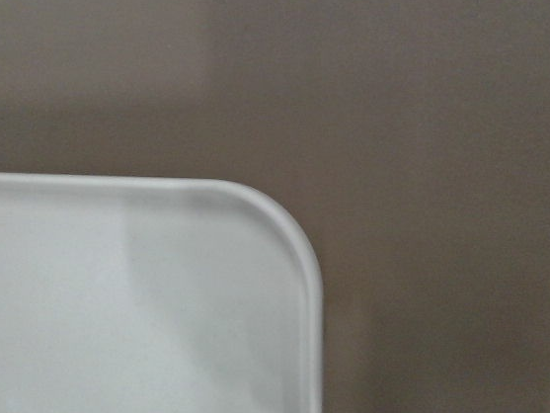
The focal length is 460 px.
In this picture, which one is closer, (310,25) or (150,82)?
(310,25)

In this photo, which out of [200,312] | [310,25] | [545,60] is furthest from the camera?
[200,312]

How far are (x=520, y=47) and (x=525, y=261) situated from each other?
0.075m

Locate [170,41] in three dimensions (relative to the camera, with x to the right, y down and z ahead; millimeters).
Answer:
(-47, -74, 205)

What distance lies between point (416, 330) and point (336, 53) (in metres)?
0.114

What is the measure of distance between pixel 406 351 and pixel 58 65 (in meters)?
0.212

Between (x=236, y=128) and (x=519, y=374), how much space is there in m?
0.147

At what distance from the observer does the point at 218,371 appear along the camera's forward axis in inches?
7.89

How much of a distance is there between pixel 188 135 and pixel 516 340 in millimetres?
157

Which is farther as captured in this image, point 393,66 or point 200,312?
point 200,312

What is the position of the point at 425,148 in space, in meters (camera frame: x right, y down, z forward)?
(0.056, -0.022, 0.171)

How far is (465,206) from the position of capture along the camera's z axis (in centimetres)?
16.9

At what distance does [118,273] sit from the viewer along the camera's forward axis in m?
0.210

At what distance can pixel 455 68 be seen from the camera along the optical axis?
164 millimetres

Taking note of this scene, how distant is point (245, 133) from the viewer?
19.7cm

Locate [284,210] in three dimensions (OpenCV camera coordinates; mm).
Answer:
(4, 2, 195)

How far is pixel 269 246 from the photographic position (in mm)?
197

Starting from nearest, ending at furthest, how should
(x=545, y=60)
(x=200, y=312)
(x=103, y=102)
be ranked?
(x=545, y=60) < (x=200, y=312) < (x=103, y=102)

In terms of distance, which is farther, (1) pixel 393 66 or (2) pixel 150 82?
(2) pixel 150 82

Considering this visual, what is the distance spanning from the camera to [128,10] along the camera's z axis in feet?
0.694

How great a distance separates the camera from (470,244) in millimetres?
170

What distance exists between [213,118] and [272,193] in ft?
0.140

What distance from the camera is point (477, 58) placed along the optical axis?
16.1 centimetres
